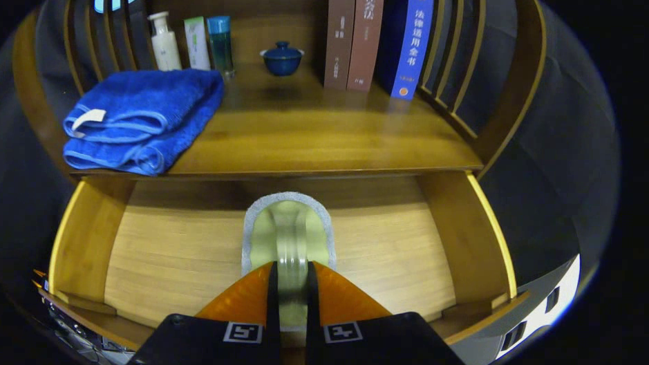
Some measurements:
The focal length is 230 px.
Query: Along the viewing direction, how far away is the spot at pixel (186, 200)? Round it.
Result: About 29 cm.
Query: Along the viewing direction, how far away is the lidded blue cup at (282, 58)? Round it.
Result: 31 cm or so.
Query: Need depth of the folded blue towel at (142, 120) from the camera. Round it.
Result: Its depth is about 16 cm.
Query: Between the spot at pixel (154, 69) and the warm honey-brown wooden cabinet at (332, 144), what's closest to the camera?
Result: Should be the warm honey-brown wooden cabinet at (332, 144).
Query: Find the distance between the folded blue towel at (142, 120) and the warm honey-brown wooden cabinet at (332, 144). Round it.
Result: I get 20 cm.
